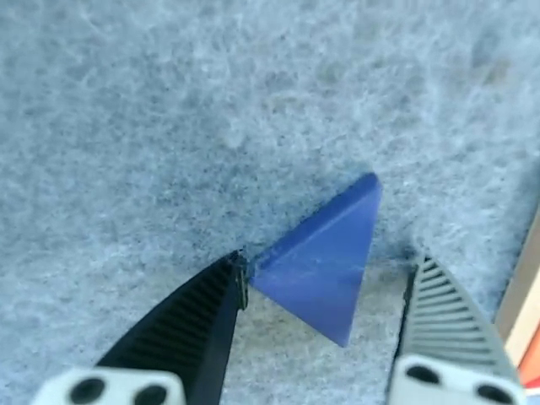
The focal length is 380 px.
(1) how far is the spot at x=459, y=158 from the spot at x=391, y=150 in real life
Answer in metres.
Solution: Around 0.02 m, point to point.
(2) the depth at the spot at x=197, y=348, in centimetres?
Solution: That's 9 cm.
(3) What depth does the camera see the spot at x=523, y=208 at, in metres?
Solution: Its depth is about 0.10 m.
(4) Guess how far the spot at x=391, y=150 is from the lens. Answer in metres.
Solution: That's 0.09 m.
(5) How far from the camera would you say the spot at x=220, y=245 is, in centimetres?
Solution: About 10 cm from the camera.
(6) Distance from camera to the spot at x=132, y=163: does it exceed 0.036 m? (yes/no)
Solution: Yes.
